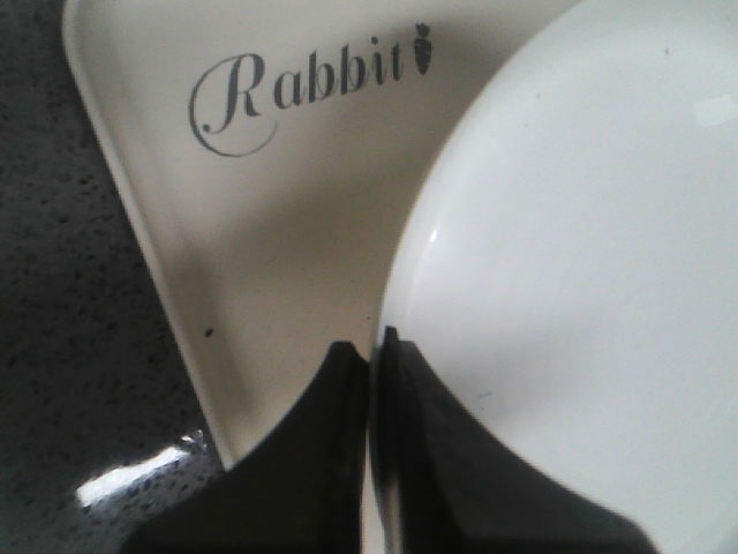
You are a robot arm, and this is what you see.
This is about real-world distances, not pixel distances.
As the crow flies, the spot at (594,365) to the spot at (638,501) is 46 millimetres.
The direct distance between the spot at (376,216) and the spot at (197,294) works out to 70 millimetres.
The photo places the spot at (567,267) at a depth of 153 millimetres.
From the lens, the spot at (531,117) is about 142 millimetres away.
The estimated depth of the spot at (197,294) from the camera is 176 millimetres.
Looking through the camera, the spot at (638,501) is about 170 millimetres away.
